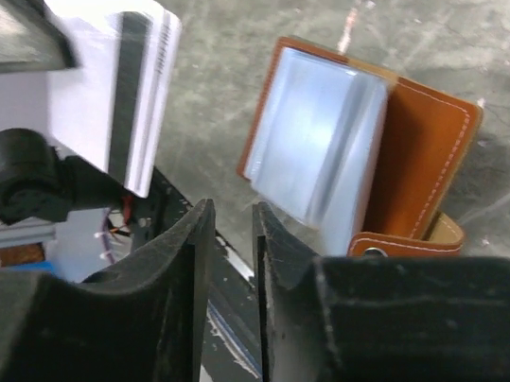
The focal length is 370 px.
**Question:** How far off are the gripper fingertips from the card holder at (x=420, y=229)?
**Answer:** 7.5 centimetres

